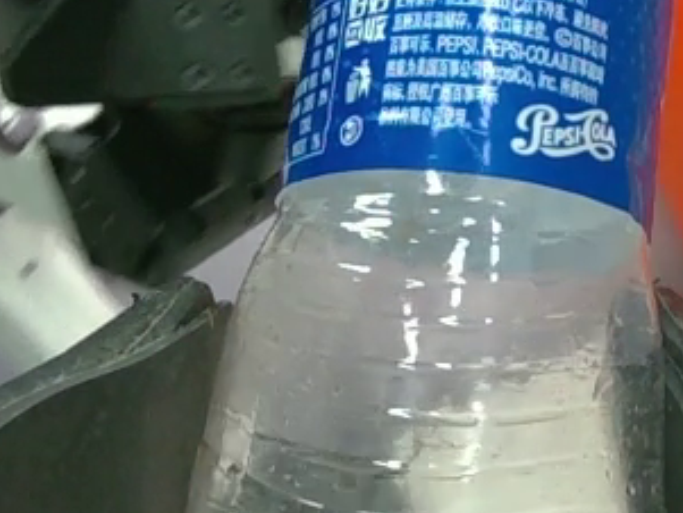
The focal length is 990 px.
> Tell me how far into the scene the spot at pixel (284, 307) sits, measured from the camera.
About 0.112 metres.
> What's the distance from my viewpoint to the spot at pixel (550, 221)?
About 0.106 metres.
> Please report the distance between the lens and the spot at pixel (291, 343).
About 0.109 metres.
